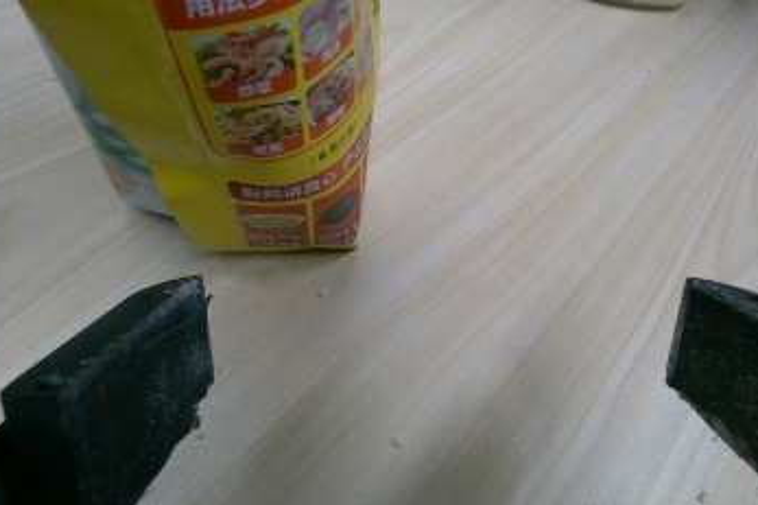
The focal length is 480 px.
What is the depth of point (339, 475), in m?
0.118
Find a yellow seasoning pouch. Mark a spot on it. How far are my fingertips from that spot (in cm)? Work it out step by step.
Where the fingertips would meet: at (438, 294), depth ≈ 11.4 cm
Yellow seasoning pouch: at (219, 88), depth ≈ 7.7 cm
Forward = object depth − fingertip depth = 7.7 − 11.4 = -3.7 cm
Right of the fingertips ≈ -3.9 cm
Down from the fingertips ≈ -3.6 cm
Straight-line distance = √(forward² + right² + down²) = √((-3.7)² + (-3.9)² + (-3.6)²) = 6.5 cm
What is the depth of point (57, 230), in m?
0.144
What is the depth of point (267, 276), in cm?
14.4
